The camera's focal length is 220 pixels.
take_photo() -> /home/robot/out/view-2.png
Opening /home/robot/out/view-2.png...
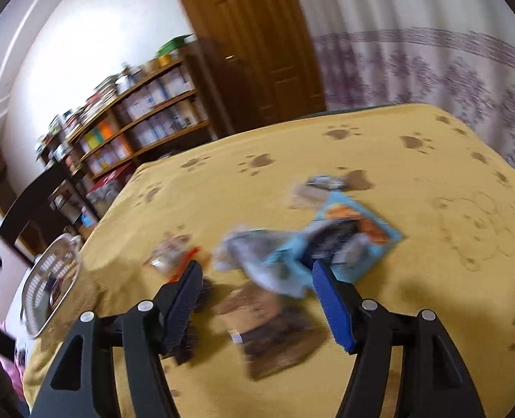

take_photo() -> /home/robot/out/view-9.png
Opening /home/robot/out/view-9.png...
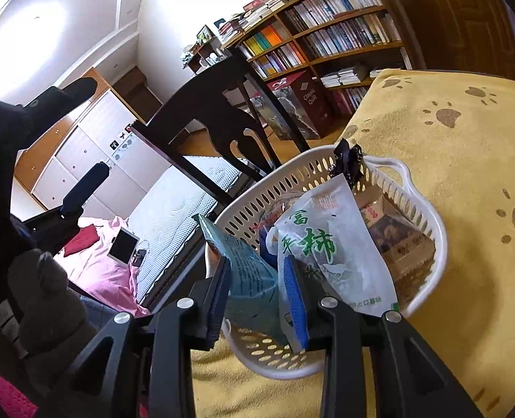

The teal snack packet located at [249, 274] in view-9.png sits 0.128 m from the camera.
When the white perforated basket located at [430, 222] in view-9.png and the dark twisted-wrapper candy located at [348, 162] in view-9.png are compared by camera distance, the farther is the dark twisted-wrapper candy.
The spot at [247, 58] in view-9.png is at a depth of 1.827 m.
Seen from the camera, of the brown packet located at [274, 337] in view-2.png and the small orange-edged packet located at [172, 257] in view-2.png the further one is the small orange-edged packet.
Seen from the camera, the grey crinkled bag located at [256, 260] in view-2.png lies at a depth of 0.186 m.
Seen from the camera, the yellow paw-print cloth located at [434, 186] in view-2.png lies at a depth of 0.198 m.
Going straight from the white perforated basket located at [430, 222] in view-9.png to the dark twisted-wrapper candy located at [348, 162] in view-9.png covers 0.083 m.
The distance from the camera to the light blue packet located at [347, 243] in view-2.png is 0.160 m.
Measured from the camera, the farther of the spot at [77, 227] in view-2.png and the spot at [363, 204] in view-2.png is the spot at [77, 227] in view-2.png.
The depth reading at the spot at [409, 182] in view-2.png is 0.219 m.
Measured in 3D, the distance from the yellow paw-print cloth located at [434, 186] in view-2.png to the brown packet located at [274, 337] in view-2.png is 0.247 m.
